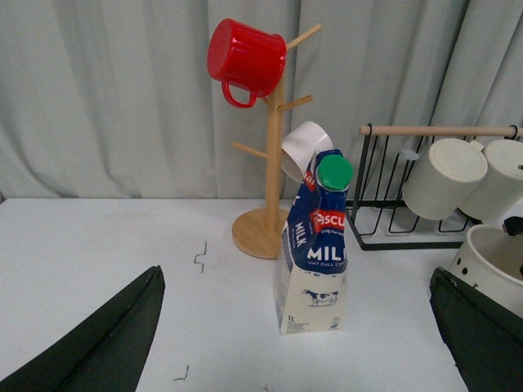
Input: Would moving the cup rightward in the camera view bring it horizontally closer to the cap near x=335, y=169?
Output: yes
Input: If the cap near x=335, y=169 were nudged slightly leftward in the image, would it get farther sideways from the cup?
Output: no
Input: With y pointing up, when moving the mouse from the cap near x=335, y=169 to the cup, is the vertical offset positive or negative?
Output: positive
